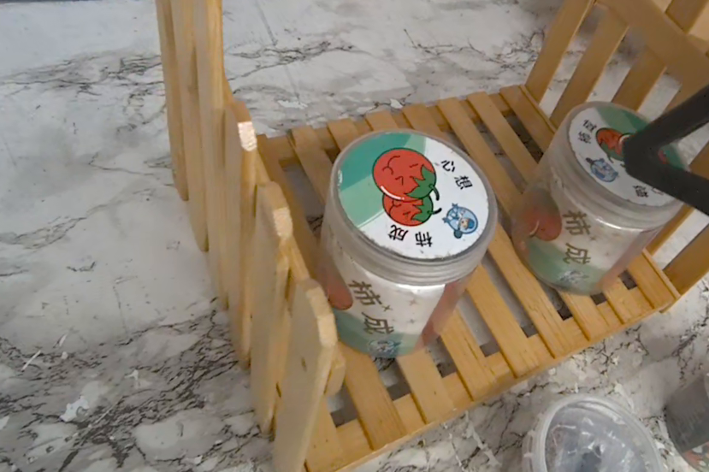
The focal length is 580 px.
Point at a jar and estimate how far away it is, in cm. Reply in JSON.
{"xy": [409, 224], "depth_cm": 26.4}
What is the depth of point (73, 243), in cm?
33.0
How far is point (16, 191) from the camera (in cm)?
33.9
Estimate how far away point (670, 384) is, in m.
0.387
